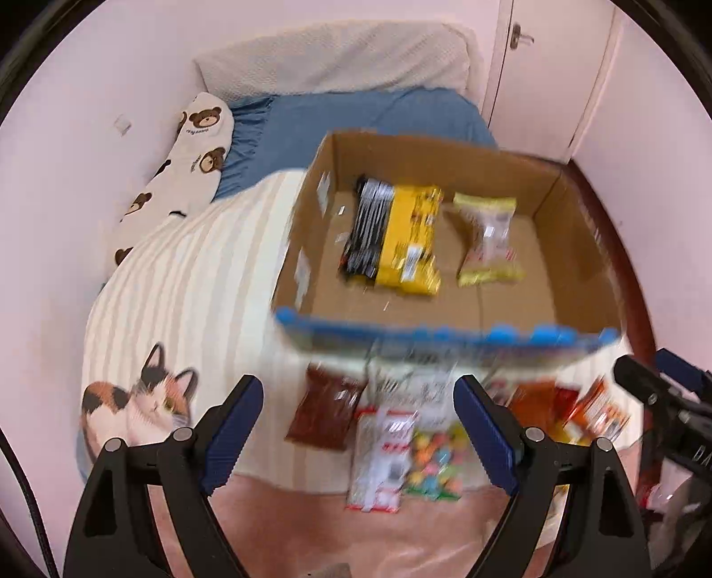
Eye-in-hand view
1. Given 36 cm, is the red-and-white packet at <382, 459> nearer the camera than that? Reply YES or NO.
YES.
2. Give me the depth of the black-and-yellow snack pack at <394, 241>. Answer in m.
0.302 m.
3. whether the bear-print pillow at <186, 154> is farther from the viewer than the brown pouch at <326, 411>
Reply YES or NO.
YES.
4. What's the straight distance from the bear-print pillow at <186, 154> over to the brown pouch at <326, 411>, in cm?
123.6 cm.
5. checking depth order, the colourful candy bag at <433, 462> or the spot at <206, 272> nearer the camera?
The colourful candy bag at <433, 462>.
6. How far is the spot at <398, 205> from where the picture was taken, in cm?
32.4 cm.
